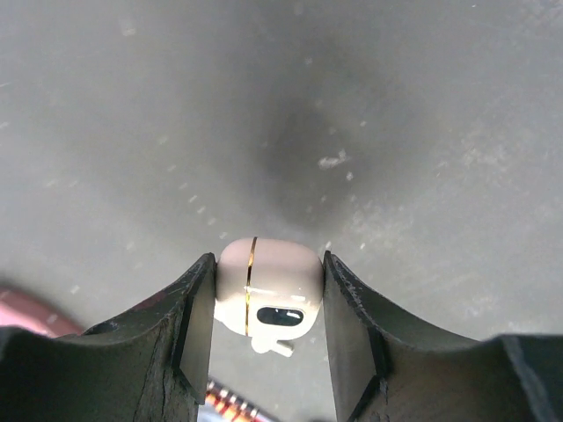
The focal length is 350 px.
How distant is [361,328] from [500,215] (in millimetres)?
100

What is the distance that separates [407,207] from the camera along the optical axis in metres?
0.155

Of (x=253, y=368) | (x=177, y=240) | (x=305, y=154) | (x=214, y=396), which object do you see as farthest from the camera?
(x=214, y=396)

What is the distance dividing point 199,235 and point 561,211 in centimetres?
17.8

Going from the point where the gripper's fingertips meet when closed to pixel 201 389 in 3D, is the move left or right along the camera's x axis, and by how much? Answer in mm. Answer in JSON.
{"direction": "left", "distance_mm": 21}

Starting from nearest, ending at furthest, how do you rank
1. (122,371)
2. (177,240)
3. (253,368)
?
(122,371)
(177,240)
(253,368)

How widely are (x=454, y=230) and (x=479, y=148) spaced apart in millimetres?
40

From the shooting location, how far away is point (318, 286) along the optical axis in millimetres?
134

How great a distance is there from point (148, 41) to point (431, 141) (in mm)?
127

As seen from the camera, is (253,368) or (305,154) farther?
(253,368)

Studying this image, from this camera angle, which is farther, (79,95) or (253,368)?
(253,368)

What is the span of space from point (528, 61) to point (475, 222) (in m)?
0.066

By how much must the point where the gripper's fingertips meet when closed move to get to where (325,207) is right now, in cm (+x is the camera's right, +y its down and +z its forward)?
(2.5, -2.3, 2.1)

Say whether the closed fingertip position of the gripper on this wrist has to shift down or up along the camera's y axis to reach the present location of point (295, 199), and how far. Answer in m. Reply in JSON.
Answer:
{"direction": "up", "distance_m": 0.027}

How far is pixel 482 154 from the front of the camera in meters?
0.132

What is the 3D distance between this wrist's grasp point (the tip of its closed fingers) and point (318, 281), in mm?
24

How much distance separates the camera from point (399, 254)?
17.2cm

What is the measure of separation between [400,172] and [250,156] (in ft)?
0.228

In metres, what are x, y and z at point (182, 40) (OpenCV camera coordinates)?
(-0.042, -0.073, 0.144)

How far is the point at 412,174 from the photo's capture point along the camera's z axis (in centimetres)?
14.6

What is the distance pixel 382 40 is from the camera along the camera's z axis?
0.121 meters

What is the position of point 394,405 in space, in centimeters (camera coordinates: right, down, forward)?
(2.1, 3.5, 6.3)

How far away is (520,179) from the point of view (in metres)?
0.133

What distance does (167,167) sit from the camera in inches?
7.40

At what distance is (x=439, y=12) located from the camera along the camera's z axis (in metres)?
0.111

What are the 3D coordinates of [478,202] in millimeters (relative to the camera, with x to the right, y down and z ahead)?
(82, -5, 143)

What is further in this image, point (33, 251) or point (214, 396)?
point (214, 396)
